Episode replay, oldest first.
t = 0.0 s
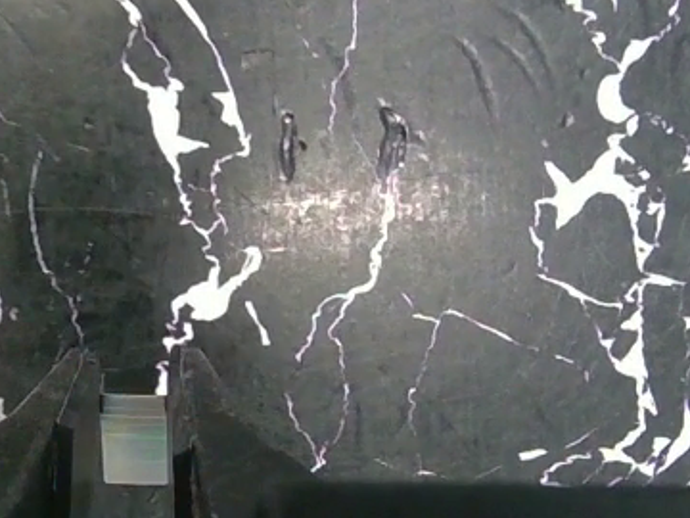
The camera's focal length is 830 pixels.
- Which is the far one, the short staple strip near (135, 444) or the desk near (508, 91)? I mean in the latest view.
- the desk
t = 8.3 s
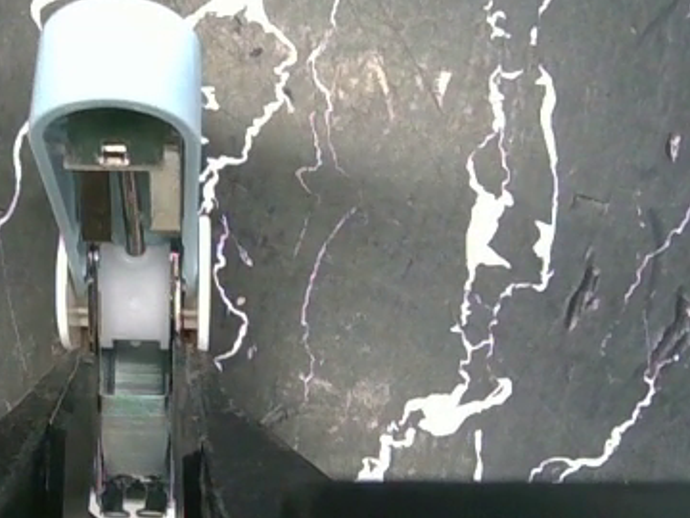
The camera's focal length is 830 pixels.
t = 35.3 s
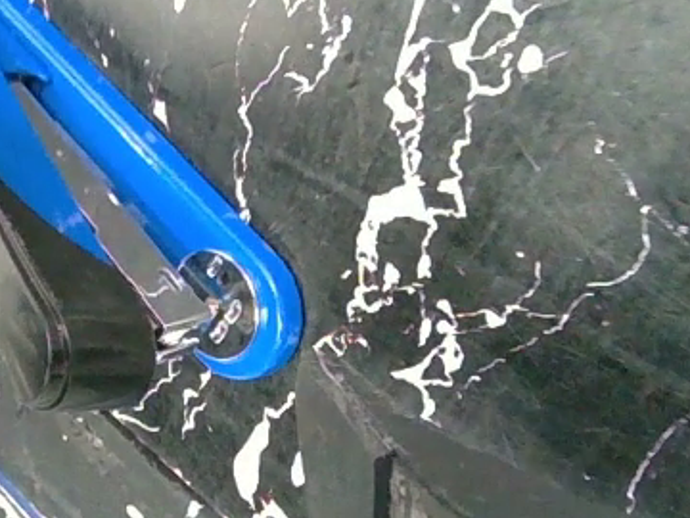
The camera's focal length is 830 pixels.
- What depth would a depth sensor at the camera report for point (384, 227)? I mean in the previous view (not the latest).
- approximately 17.4 centimeters
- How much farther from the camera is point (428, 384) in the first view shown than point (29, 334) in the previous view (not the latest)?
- 3.2 centimeters
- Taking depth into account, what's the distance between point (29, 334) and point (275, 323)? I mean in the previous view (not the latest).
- approximately 5.1 centimeters
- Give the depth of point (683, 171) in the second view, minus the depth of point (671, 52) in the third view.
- 3.0 centimeters
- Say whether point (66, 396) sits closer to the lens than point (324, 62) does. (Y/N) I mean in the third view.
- Y
